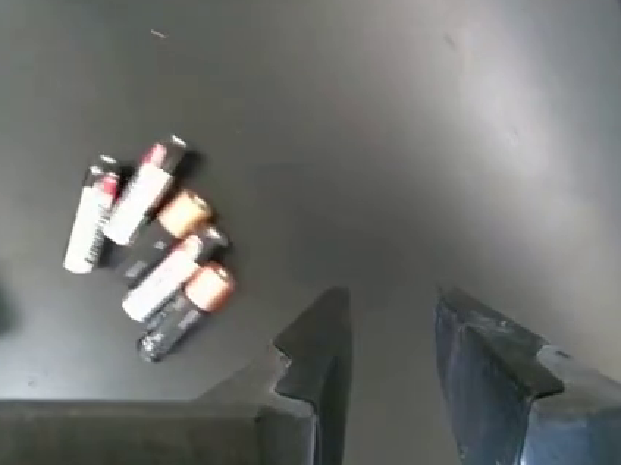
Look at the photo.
Seen from the camera, the point at (378, 319) lies at a depth of 0.194 m.
Looking at the point at (533, 308) and the point at (309, 330), the one further back is the point at (533, 308).
The point at (57, 360) appears at a camera distance of 0.226 m.
The straight-line distance between the point at (309, 330) and the point at (12, 176) is 0.206 m.
Measured in 3D, the distance from the point at (57, 360) to the point at (134, 343) is 0.039 m.
The vector from the point at (533, 308) to the point at (2, 326) has a length of 0.237 m.
Measured from the camera, the point at (12, 176) is 0.228 m away.
